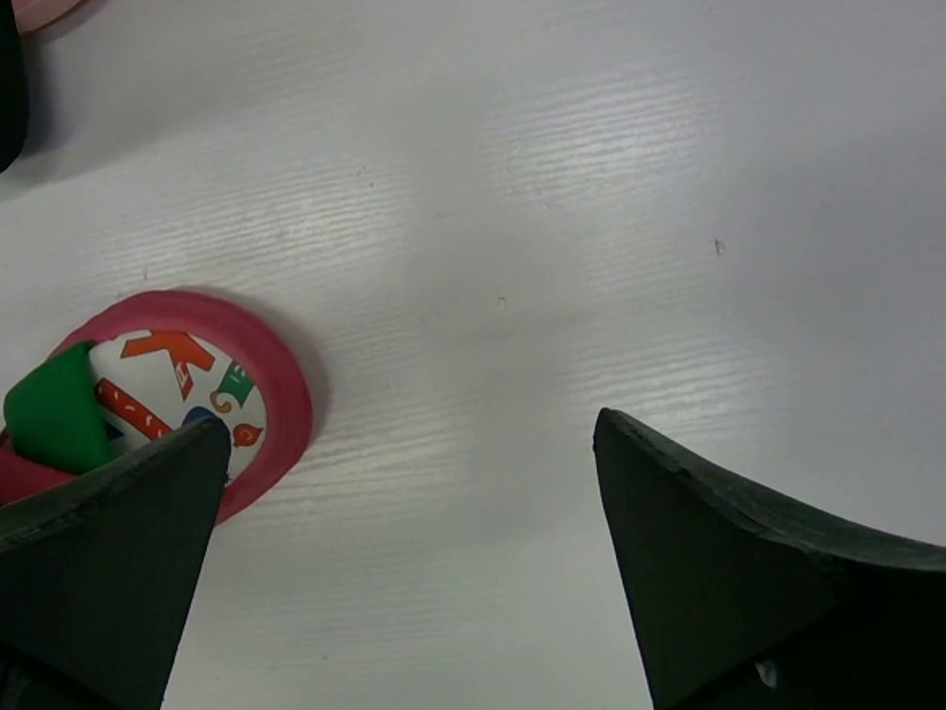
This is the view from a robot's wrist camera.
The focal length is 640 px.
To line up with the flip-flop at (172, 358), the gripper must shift left.
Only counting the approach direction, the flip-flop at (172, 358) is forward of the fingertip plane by 88 millimeters.
